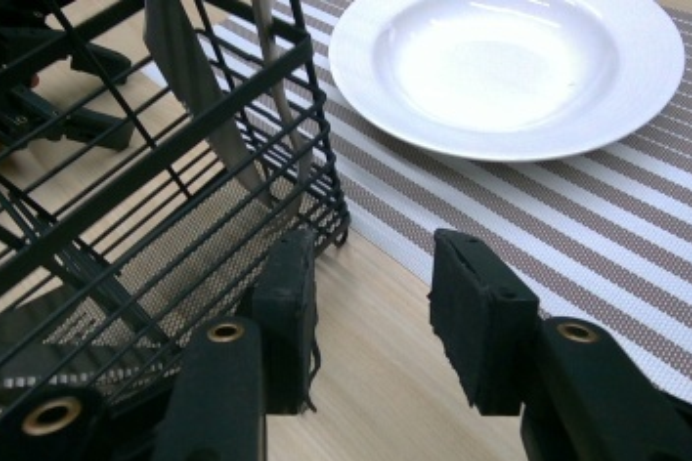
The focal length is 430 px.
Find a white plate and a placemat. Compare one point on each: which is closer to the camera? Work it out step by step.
White plate: pixel (497, 81), depth ≈ 28.7 cm
Placemat: pixel (616, 223), depth ≈ 22.7 cm
Depths: 22.7 < 28.7
Answer: placemat
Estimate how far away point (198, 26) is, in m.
0.384
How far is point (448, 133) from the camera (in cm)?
24.0
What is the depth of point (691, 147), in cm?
24.9
